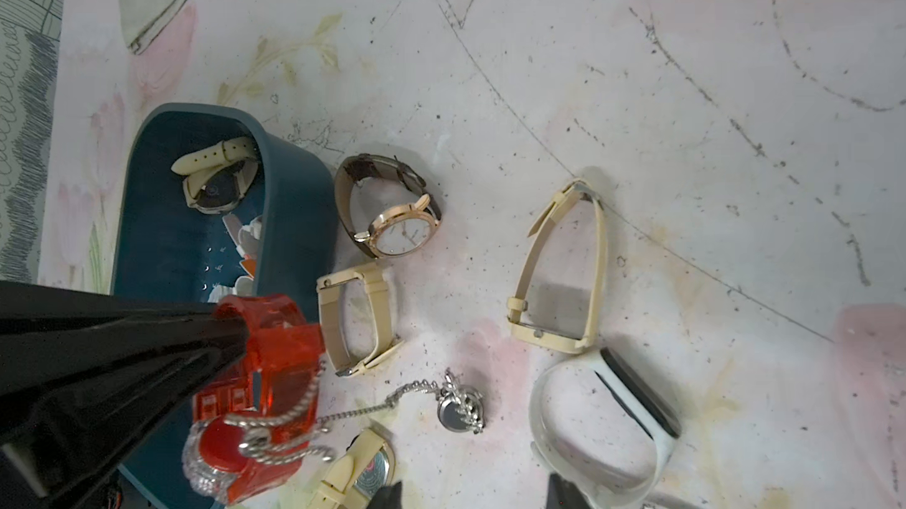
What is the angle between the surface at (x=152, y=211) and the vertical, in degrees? 8°
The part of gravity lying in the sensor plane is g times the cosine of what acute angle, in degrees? 60°
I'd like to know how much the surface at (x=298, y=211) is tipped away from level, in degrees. 78°
